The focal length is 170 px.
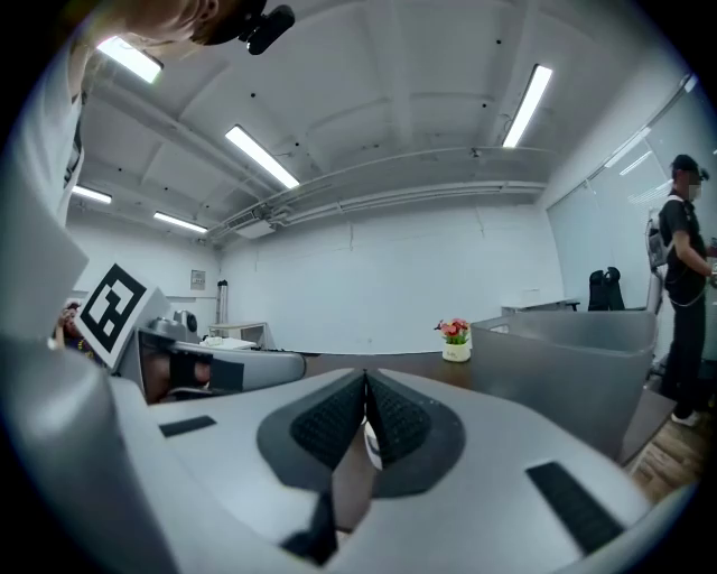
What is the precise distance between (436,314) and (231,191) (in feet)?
14.997

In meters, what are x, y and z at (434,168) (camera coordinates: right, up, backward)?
(1.282, 2.246, -2.732)

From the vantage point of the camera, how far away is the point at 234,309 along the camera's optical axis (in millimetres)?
3921

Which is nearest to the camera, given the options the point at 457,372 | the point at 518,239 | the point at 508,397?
the point at 508,397

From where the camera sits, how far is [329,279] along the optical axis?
3.252 metres

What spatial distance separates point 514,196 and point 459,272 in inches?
80.24

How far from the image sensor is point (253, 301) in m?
3.742

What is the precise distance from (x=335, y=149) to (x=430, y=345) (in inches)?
150.70

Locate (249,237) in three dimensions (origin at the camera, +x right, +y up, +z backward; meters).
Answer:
(-2.877, 1.196, -3.559)

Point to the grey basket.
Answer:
[582, 360]

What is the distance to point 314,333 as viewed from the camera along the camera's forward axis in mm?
3241

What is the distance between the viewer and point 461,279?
2655 mm

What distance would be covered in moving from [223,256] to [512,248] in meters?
7.238

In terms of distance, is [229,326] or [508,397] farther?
[229,326]

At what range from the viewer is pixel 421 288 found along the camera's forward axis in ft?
9.238

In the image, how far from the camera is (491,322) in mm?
382

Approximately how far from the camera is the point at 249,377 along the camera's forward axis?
98 millimetres

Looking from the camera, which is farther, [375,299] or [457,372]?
[375,299]
